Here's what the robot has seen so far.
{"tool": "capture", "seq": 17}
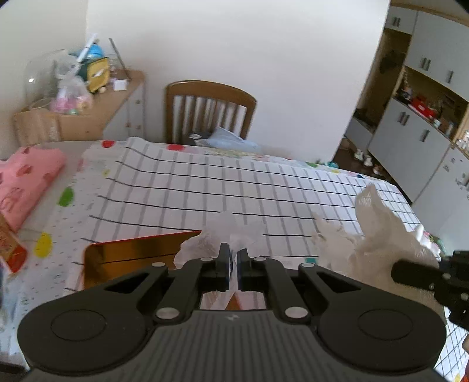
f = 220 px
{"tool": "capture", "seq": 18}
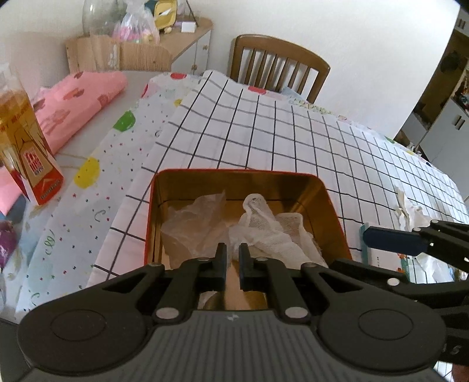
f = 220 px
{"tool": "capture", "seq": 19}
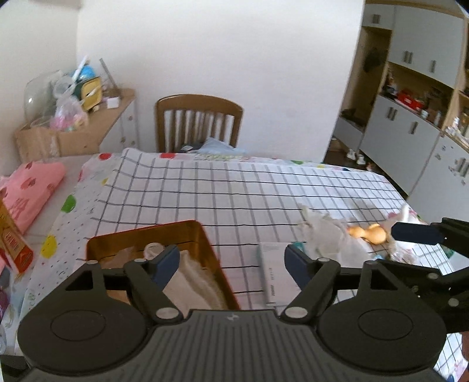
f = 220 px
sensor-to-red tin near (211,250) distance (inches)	11.8
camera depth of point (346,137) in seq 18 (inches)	16.6
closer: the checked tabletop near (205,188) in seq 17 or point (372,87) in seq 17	checked tabletop near (205,188) in seq 17
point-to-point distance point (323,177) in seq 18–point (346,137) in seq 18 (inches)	6.7
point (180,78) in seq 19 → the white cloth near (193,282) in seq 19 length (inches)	42.2
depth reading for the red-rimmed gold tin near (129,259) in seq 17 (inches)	11.4
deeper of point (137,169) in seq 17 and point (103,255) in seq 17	point (137,169) in seq 17
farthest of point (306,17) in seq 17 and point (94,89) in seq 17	point (306,17) in seq 17
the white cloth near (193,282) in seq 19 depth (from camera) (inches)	10.3
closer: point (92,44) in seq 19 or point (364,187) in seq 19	point (364,187) in seq 19
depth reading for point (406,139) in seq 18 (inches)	83.1
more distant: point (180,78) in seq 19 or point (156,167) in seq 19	point (180,78) in seq 19
